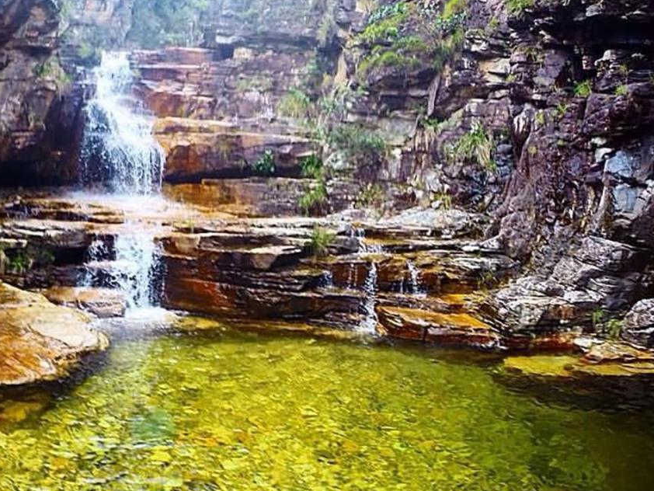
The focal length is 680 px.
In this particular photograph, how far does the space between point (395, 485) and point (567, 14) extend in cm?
939

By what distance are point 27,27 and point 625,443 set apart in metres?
14.9

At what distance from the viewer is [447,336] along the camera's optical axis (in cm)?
1064

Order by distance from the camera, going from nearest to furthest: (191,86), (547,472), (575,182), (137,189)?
(547,472)
(575,182)
(137,189)
(191,86)

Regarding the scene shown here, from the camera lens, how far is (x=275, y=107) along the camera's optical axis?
21732 mm

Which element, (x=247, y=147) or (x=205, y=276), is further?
(x=247, y=147)

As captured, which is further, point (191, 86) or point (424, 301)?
point (191, 86)

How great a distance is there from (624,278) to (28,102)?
523 inches

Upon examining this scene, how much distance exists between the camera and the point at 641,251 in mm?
11397

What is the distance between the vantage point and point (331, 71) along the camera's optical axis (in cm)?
2155

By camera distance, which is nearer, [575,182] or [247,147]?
[575,182]

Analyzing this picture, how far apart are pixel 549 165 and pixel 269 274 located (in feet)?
18.5

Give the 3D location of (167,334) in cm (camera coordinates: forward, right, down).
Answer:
(1035, -244, 135)

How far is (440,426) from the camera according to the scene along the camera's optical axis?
300 inches

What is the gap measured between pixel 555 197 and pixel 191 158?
9.72 metres

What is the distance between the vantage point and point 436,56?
1779cm

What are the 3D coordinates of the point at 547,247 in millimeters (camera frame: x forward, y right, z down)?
(12576, 3930, 22)

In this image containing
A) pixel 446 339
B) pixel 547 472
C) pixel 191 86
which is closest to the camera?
pixel 547 472

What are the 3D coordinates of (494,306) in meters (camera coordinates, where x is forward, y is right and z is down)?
(11.26, 2.66, 0.97)

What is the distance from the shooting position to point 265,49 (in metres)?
22.8

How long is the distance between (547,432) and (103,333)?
5931 mm

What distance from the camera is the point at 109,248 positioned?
1252 centimetres

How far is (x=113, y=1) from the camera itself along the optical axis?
85.3 feet
